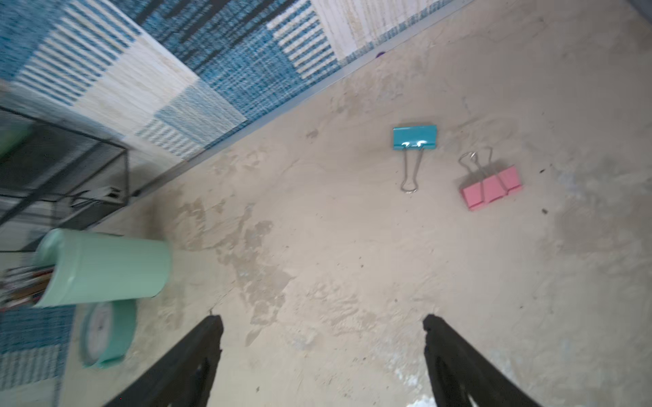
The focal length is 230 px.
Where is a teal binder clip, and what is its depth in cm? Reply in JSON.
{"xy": [417, 137], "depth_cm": 28.7}
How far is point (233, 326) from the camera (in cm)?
35.7
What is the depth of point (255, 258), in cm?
37.1
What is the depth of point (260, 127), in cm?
46.7
